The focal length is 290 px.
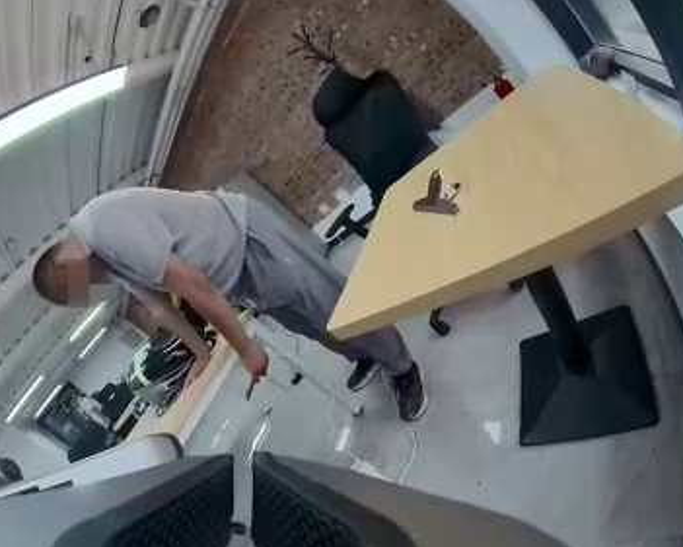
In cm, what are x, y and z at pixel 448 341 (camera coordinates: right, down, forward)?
(50.0, 30.0, 137.3)

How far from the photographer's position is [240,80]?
2778mm

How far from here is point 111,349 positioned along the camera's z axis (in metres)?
3.842

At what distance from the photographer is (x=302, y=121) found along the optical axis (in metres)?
2.984

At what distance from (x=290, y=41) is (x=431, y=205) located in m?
2.803

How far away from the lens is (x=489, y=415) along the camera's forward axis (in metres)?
0.976

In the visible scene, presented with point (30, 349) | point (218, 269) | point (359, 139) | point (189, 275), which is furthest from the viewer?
point (30, 349)

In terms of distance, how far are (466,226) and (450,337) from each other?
100.9 cm

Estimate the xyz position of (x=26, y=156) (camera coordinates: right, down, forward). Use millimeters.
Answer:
(-2501, -1126, 1496)

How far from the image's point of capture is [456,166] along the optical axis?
694 mm

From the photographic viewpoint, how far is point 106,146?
2546 mm

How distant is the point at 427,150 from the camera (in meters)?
1.124

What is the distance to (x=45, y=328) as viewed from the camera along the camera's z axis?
3113mm

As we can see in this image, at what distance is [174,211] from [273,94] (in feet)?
8.630

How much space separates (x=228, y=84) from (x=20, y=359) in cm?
526.5

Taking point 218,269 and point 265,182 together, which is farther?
point 265,182

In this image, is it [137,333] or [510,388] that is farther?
[137,333]
